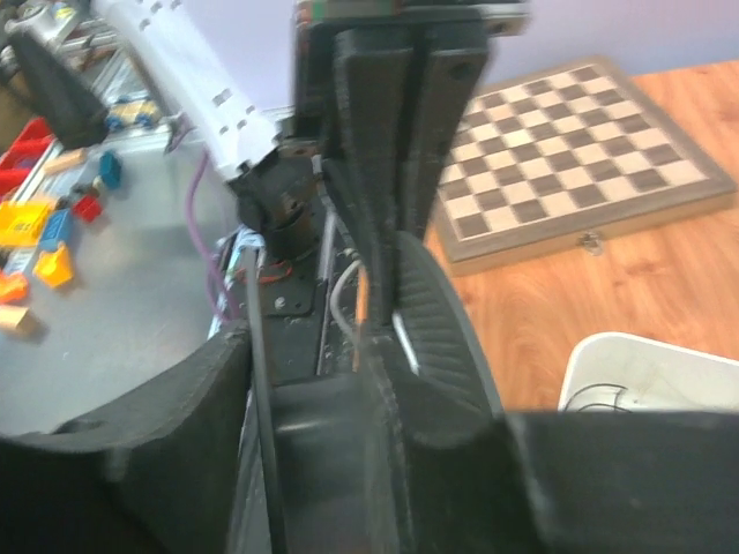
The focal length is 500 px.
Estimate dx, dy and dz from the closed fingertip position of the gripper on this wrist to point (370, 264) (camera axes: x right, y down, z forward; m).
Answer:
(0.021, -0.022, 0.071)

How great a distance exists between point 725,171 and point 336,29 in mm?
525

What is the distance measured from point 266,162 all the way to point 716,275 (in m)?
0.437

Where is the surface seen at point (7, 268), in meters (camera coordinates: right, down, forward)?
(-0.539, -0.013, 0.682)

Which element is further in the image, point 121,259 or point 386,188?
point 121,259

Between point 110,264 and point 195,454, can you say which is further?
point 110,264

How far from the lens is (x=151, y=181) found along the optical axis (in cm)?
75.1

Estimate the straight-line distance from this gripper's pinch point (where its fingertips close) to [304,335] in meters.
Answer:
0.380

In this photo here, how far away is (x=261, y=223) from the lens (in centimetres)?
50.6

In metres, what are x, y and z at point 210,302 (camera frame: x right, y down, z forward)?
(-0.188, 0.031, 0.569)

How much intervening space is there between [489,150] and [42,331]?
0.605 metres

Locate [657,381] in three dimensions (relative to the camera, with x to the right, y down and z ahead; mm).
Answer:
(220, 80, 404)

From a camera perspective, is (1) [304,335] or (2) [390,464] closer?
(2) [390,464]

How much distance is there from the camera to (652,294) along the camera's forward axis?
0.489 metres

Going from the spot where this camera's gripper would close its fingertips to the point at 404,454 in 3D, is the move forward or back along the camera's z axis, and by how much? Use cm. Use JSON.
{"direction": "back", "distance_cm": 8.5}

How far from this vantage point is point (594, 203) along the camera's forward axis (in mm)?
536

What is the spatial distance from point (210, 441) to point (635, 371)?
38.8 centimetres

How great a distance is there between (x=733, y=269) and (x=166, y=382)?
0.546 m

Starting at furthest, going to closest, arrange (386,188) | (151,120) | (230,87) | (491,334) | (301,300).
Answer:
(151,120), (301,300), (491,334), (230,87), (386,188)

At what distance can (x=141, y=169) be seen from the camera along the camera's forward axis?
0.778 m

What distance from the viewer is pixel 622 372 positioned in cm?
40.5

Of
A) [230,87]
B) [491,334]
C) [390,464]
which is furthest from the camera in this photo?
[491,334]

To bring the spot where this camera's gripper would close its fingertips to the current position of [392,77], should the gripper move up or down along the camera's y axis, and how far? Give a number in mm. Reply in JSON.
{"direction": "up", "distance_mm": 82}

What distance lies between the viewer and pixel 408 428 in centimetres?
7.1

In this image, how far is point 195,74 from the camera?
17.32 inches

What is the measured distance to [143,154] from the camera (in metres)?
0.802
